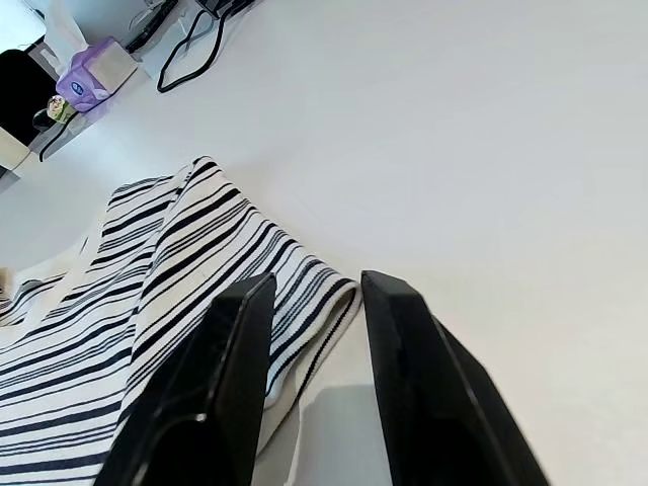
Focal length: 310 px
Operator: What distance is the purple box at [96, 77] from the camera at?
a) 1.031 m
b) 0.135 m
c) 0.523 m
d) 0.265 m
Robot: c)
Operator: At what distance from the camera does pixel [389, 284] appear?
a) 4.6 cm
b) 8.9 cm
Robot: b)
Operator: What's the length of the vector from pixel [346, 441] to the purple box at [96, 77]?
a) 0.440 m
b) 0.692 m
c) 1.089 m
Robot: b)
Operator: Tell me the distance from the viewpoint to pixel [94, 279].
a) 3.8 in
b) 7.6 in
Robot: b)
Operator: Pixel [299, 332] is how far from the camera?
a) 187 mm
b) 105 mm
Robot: b)
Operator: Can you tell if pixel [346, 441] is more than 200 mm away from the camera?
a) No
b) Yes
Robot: a)
